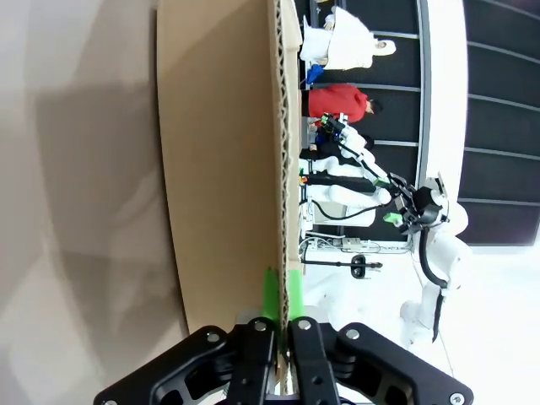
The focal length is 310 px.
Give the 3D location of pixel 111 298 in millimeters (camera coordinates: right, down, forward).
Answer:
(-110, 64, 188)

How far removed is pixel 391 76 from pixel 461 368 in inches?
160.33

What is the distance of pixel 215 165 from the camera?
207 mm

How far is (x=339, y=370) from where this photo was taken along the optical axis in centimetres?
10.0

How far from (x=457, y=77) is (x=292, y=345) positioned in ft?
16.237

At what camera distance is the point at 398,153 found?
14.567ft

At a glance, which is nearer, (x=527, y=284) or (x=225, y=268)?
(x=225, y=268)

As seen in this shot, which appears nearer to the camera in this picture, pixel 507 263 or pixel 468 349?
pixel 468 349

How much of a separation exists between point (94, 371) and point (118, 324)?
4.2 cm

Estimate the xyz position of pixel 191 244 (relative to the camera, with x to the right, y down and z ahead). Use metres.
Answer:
(-0.061, 0.029, 0.234)

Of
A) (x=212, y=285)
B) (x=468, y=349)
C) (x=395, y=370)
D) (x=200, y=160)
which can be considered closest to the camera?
(x=395, y=370)

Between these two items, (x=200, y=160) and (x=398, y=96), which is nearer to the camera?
(x=200, y=160)

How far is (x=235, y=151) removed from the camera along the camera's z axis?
0.198 metres

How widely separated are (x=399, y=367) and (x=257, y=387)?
0.045m

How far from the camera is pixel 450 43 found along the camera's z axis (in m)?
3.504

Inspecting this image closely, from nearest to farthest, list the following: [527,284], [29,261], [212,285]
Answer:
[29,261] < [212,285] < [527,284]

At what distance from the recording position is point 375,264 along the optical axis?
1995 millimetres

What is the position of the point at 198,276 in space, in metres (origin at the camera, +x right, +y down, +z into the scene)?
(-0.058, 0.056, 0.241)

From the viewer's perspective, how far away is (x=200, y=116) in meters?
0.201

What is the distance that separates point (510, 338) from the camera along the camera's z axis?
114.18 inches

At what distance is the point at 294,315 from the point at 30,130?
0.505 feet

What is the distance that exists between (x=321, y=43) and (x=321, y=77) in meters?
1.593

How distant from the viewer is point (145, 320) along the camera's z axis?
229 millimetres
